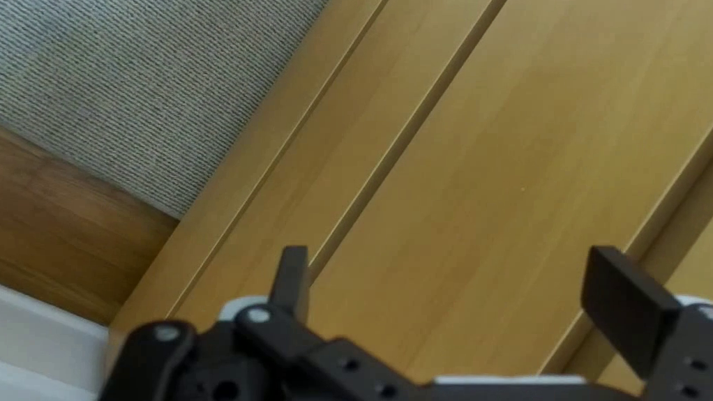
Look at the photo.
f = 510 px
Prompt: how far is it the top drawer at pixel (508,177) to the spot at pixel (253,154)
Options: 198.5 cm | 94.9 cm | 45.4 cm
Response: 45.4 cm

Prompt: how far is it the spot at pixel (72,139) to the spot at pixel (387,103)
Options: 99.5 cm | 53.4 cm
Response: 53.4 cm

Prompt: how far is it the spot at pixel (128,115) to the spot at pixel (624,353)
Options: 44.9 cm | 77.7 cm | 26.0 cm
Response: 77.7 cm

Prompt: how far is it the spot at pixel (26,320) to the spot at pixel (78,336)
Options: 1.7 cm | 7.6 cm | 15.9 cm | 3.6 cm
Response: 7.6 cm

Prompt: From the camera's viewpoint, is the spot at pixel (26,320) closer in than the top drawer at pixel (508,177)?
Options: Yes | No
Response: No

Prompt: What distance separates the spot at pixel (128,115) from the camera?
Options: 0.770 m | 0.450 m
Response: 0.770 m

